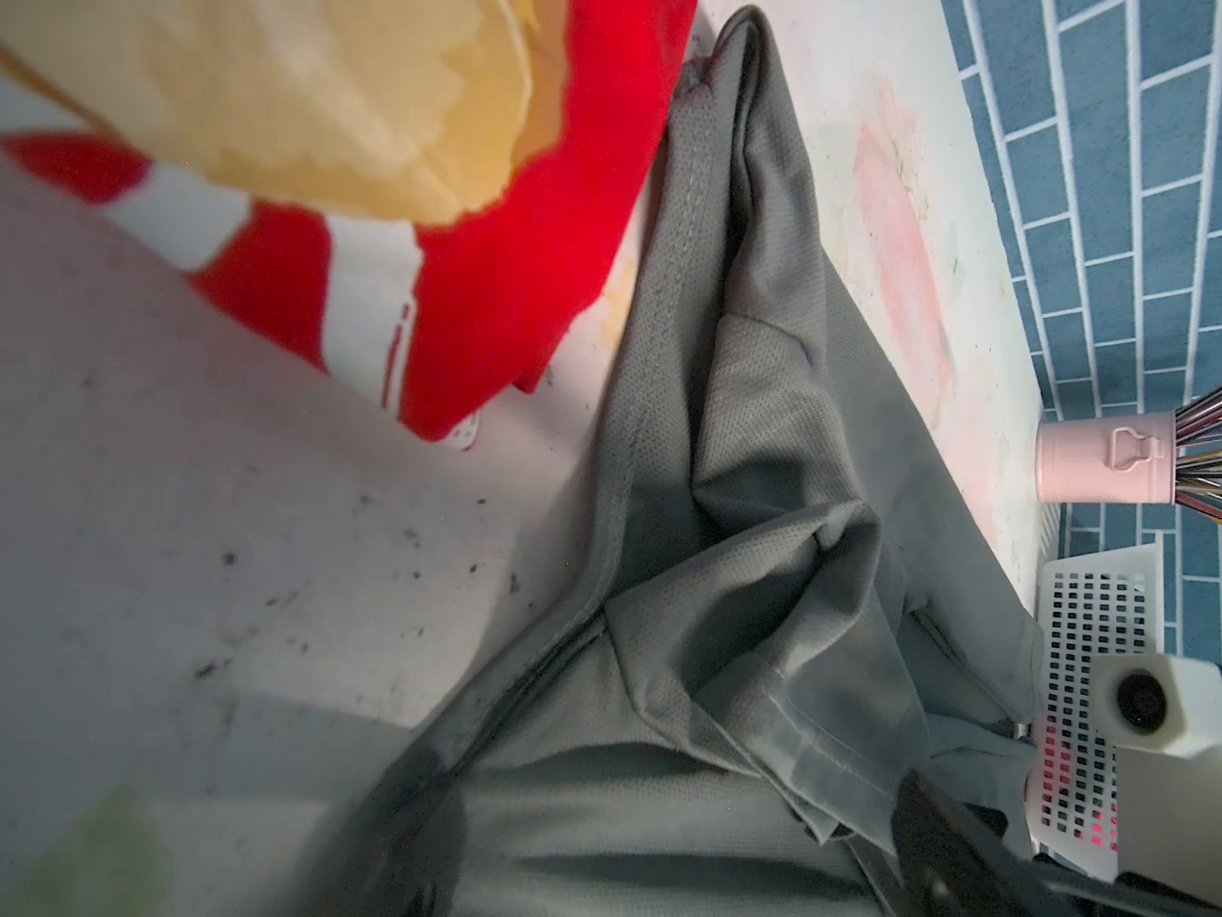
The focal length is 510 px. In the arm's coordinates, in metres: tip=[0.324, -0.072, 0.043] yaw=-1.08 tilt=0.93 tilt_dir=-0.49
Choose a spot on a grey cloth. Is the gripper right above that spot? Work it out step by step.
Grey cloth: pixel (803, 549)
Spot straight below the gripper: (575, 747)
Error right in the image ≈ 0.053 m
Error up in the image ≈ 0.039 m
Image right, in the arm's axes = (cos(yaw), sin(yaw)) = (cos(-1.08), sin(-1.08)) = (0.471, -0.882)
Image up, in the arm's axes = (-sin(yaw), cos(yaw)) = (0.882, 0.471)
Move = error right × image right + error up × image up = 0.053 × (0.471, -0.882) + 0.039 × (0.882, 0.471) = (0.059, -0.028) m
New position = tip + move = (0.324, -0.072) + (0.059, -0.028) = (0.383, -0.100) m
Length of the move = √(0.059² + (-0.028)²) = 0.065 m
Lined up (within 0.02 m)? 0.065 ≥ 0.02, so no
